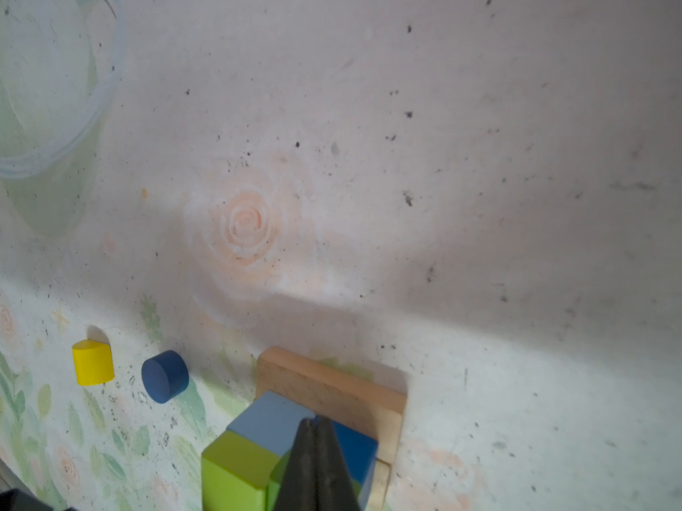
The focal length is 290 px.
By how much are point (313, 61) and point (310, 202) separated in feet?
0.190

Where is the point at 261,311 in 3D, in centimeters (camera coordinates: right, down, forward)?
(-4.6, 3.0, 15.8)

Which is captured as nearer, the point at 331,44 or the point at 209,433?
the point at 331,44

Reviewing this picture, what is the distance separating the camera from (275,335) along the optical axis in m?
0.156

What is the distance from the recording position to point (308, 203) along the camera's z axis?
0.461ft

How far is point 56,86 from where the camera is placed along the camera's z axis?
0.207 m

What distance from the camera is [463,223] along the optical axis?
4.62 inches

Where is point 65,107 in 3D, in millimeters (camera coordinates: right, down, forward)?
(-211, -106, 206)

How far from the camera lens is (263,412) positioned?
12.7 cm

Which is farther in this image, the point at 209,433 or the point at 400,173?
the point at 209,433

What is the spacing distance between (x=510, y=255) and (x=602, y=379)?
4.9 centimetres

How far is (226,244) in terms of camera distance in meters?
0.162

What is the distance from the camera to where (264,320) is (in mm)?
158

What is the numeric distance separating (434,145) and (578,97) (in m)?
0.043

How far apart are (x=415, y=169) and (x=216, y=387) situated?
0.556 feet

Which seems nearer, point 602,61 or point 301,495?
point 301,495

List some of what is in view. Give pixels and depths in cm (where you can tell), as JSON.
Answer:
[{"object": "yellow half-round", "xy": [91, 362], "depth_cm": 21.4}, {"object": "dark blue cube", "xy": [356, 442], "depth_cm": 12.1}, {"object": "blue cylinder", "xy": [164, 376], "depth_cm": 17.5}, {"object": "clear plastic bowl", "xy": [37, 111]}]

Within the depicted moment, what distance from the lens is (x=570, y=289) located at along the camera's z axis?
0.352 feet
